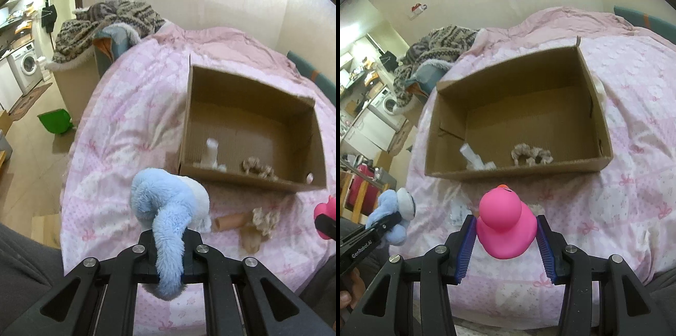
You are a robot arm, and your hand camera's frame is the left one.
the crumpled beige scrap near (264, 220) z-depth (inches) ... 8.4
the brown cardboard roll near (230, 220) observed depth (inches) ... 9.1
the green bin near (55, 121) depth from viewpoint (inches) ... 33.9
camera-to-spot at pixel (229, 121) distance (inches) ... 12.5
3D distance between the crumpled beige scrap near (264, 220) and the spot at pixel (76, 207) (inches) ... 12.2
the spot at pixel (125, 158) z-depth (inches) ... 11.3
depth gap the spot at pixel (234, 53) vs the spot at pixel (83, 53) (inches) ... 15.5
